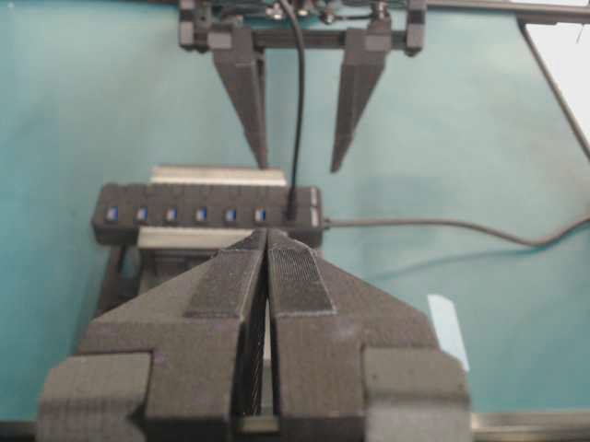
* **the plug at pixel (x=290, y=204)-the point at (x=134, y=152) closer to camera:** The plug at pixel (x=290, y=204)
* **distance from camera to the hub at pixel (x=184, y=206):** 41 centimeters
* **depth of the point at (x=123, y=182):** 49 centimeters
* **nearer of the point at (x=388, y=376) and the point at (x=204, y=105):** The point at (x=388, y=376)
